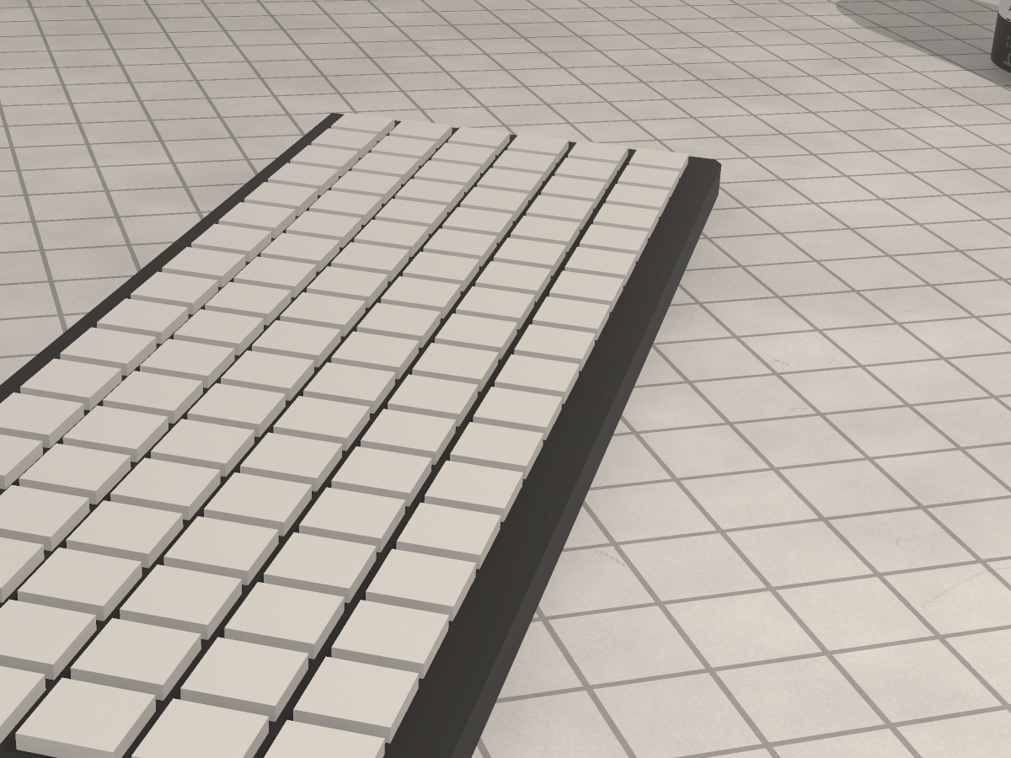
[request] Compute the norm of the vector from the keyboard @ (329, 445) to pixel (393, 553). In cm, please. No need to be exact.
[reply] 5 centimeters
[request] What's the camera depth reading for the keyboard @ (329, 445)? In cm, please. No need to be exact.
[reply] 38 centimeters
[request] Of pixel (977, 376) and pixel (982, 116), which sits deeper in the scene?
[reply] Pixel (982, 116)
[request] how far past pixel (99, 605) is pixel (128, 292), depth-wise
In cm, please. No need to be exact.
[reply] 14 centimeters
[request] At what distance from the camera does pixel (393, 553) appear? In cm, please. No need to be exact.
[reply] 34 centimeters
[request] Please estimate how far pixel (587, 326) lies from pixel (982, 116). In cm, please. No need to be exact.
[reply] 31 centimeters
